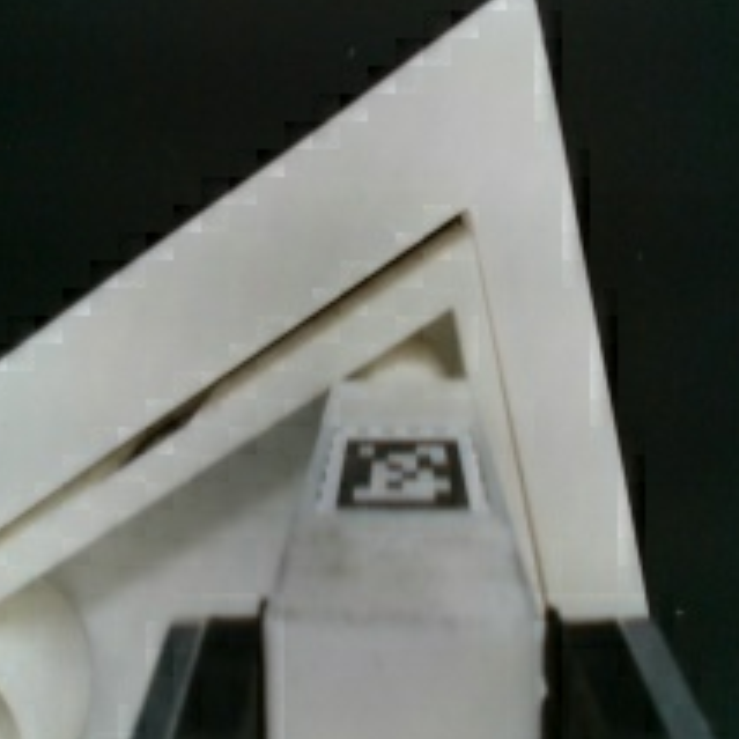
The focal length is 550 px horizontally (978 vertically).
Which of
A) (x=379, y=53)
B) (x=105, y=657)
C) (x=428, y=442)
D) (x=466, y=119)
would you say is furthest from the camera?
(x=105, y=657)

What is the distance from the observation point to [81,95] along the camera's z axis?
14.6cm

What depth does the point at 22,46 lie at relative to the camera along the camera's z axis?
14.6cm

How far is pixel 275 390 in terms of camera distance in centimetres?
12.2

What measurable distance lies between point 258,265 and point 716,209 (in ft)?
0.38

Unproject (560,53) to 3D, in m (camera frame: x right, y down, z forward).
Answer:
(0.048, -0.045, 0.137)

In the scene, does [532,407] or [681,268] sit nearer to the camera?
[532,407]

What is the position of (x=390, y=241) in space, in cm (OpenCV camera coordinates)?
(0.5, -1.6, 11.8)

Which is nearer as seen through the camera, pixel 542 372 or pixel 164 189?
pixel 542 372

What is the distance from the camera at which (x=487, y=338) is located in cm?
11.8

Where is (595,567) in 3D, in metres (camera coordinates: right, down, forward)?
(0.050, 0.025, 0.122)

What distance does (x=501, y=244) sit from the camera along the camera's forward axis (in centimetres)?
11.6

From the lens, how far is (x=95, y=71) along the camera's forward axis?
0.477ft

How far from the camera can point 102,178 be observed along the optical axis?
5.84 inches

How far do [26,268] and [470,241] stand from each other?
0.12 meters

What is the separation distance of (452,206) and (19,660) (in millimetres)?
124

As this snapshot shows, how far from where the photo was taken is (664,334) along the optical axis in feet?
0.47

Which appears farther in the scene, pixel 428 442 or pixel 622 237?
pixel 622 237

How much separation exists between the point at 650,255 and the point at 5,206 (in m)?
0.17

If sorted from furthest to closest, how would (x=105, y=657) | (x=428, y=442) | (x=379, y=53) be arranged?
(x=105, y=657), (x=379, y=53), (x=428, y=442)

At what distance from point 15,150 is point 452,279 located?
0.12 meters

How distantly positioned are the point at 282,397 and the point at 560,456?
0.06 m

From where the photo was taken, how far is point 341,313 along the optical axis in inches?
4.74
